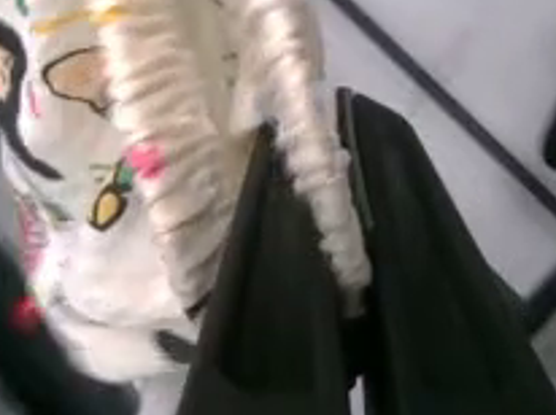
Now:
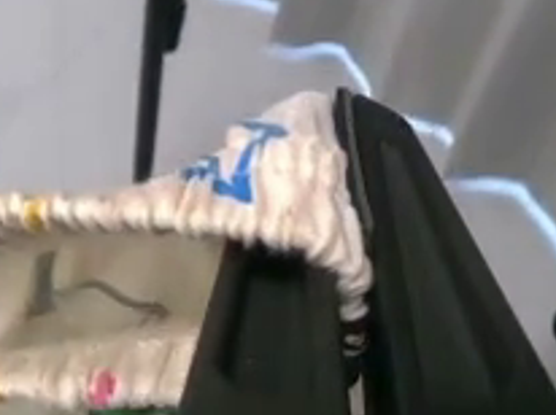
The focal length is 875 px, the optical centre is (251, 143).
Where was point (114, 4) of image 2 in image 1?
out of view
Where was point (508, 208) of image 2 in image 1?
out of view
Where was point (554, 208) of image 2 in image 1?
out of view
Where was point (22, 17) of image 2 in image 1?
out of view
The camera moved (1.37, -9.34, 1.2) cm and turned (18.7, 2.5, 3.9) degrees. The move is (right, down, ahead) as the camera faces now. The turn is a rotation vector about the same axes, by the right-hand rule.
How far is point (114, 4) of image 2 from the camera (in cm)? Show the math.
In image 1: out of view, so can't triangulate
Depth by eye: about 163.3 cm
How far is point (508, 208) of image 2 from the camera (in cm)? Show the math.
In image 1: out of view, so can't triangulate
Depth by eye: about 144.8 cm
